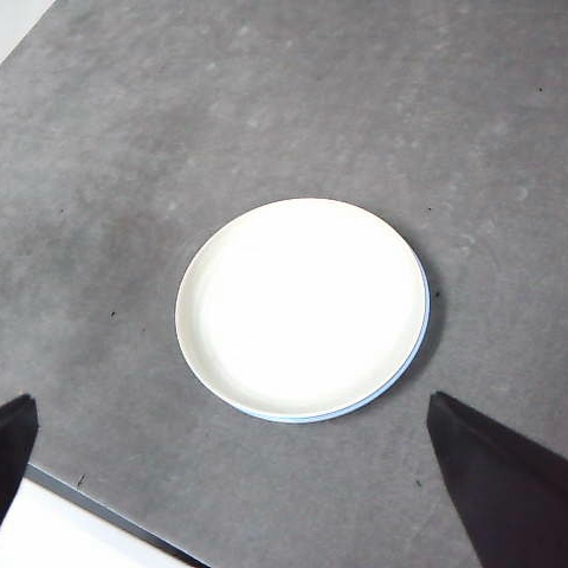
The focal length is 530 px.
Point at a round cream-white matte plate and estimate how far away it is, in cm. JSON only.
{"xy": [302, 307], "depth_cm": 45.7}
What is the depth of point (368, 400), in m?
0.389
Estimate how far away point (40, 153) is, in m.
0.703
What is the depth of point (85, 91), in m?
0.744
